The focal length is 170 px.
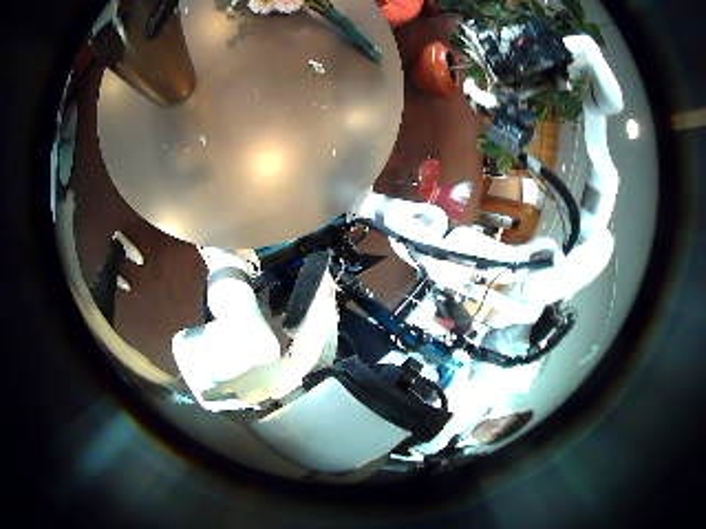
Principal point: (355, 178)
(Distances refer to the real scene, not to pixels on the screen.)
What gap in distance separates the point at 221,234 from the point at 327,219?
0.265 m

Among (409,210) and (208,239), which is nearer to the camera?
(208,239)

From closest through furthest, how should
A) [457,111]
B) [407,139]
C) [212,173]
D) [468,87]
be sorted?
1. [468,87]
2. [212,173]
3. [407,139]
4. [457,111]

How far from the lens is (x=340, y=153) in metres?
0.443

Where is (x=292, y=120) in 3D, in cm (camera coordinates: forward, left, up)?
(34.8, 14.2, 13.1)

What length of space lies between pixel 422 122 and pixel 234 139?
2.186m

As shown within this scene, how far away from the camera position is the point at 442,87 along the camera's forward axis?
1.505 m

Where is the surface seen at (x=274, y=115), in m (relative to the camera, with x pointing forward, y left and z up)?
(0.321, 0.172, 0.135)

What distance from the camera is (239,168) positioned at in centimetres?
29.2

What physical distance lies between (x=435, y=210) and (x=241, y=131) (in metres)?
0.491

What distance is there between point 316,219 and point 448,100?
123.38 inches

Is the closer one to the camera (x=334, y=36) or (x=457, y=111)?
(x=334, y=36)

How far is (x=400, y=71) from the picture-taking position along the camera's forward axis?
0.556 metres

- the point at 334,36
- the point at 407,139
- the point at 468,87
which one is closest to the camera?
the point at 468,87

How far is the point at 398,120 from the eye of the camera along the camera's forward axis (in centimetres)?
58.0

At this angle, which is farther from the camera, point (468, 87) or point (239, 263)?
point (239, 263)

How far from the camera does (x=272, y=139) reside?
328mm

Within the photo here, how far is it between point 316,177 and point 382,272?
210.8cm

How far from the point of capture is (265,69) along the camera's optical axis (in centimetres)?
28.7

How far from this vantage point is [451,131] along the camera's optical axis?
8.921 ft

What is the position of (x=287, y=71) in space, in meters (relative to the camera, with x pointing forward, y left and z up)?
(0.318, 0.152, 0.241)

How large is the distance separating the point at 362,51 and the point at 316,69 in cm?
19.0

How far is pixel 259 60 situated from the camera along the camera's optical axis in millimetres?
273
